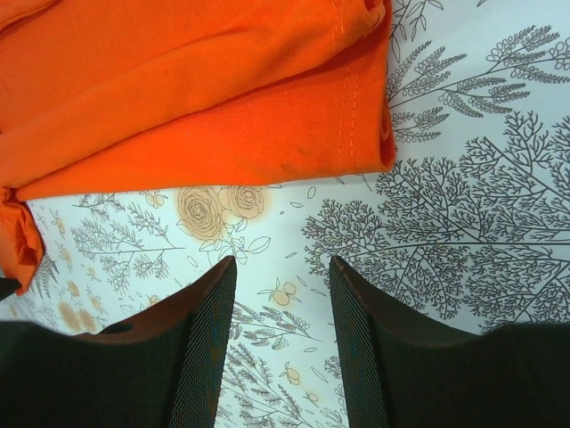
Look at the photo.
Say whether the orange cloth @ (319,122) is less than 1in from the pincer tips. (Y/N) N
